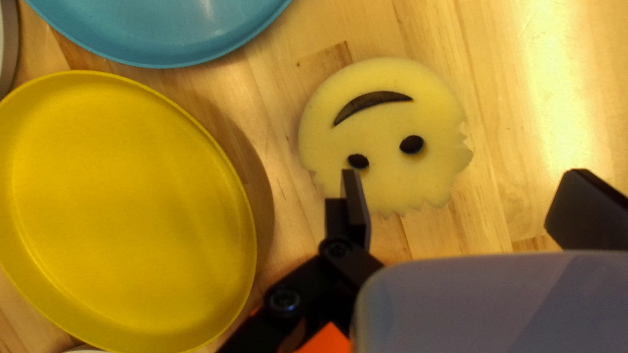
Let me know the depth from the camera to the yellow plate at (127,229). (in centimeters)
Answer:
30.7
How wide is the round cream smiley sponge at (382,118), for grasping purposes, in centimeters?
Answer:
9.8
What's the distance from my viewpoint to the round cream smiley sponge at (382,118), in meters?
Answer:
0.207
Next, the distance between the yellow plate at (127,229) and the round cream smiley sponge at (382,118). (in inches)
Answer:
9.6
